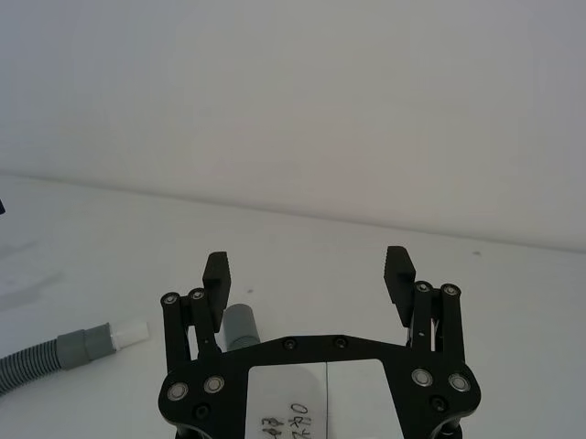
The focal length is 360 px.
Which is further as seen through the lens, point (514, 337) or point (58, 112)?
point (58, 112)

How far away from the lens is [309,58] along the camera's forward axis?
393 millimetres

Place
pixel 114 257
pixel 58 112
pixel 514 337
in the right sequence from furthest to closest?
1. pixel 58 112
2. pixel 114 257
3. pixel 514 337

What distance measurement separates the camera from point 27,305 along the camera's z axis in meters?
0.328

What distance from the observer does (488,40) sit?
1.116 ft

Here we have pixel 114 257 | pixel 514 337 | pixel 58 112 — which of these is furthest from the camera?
pixel 58 112

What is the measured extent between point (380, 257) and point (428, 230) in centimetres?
9.0

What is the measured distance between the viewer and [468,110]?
14.74 inches

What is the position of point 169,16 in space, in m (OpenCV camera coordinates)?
(-0.137, -0.223, 0.391)

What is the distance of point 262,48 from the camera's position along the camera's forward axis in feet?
1.293

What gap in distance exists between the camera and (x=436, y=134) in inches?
15.52

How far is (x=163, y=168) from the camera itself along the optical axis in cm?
48.5

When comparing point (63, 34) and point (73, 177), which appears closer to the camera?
point (63, 34)

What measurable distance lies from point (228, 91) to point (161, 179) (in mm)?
159

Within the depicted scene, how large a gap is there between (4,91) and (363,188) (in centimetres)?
49.0

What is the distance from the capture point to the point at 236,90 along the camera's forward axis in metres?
0.421

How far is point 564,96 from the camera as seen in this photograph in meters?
0.346

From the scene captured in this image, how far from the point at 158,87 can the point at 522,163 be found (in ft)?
1.405

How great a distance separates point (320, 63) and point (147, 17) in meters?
0.199

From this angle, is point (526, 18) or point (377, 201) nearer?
point (526, 18)

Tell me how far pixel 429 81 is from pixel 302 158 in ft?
0.537

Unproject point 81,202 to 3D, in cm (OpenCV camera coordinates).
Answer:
(-28.4, -2.2, 47.5)

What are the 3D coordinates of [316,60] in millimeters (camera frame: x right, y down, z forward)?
(24, -174, 392)
